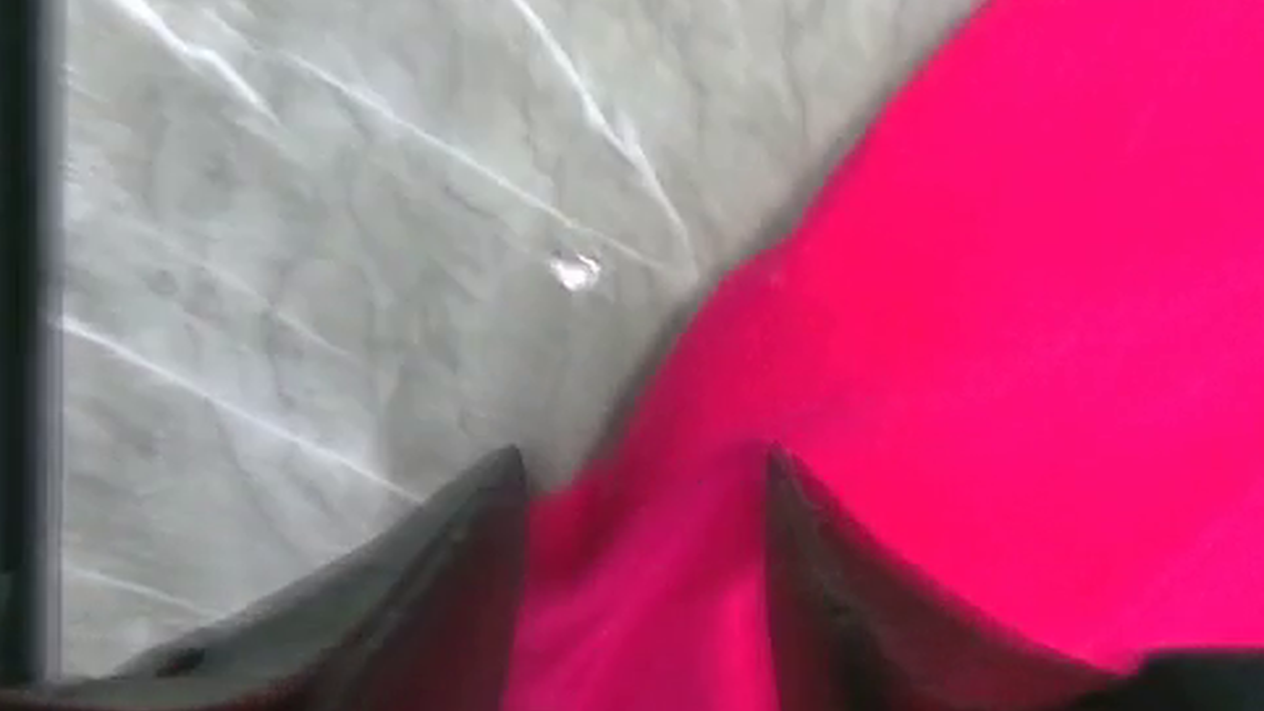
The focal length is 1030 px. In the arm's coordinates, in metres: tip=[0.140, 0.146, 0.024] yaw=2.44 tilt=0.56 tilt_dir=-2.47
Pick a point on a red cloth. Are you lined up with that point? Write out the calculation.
Red cloth: at (1123, 334)
Spot straight below the gripper: (633, 437)
Error right in the image: about 0.077 m
Error up in the image: about 0.016 m
Image right, in the arm's axes = (cos(yaw), sin(yaw)) = (cos(2.44), sin(2.44)) = (-0.764, 0.645)
Image up, in the arm's axes = (-sin(yaw), cos(yaw)) = (-0.645, -0.764)
Move = error right * image right + error up * image up = 0.077 * (-0.764, 0.645) + 0.016 * (-0.645, -0.764) = (-0.069, 0.037) m
Target = tip + move = (0.140, 0.146) + (-0.069, 0.037) = (0.071, 0.183) m
Distance to move = sqrt((-0.069)^2 + 0.037^2) = 0.078 m
Lined up (within 0.02 m)? 0.078 >= 0.02, so no
